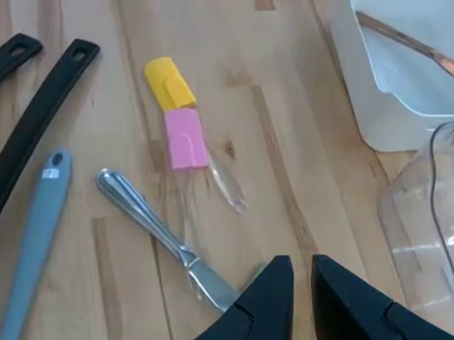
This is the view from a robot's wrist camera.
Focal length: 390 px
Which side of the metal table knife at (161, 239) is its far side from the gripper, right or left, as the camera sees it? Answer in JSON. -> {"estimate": "left"}
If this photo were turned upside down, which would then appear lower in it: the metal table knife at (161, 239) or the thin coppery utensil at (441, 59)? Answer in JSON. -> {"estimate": "the thin coppery utensil"}
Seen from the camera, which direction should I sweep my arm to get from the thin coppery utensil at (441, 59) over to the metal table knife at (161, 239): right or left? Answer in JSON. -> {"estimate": "left"}
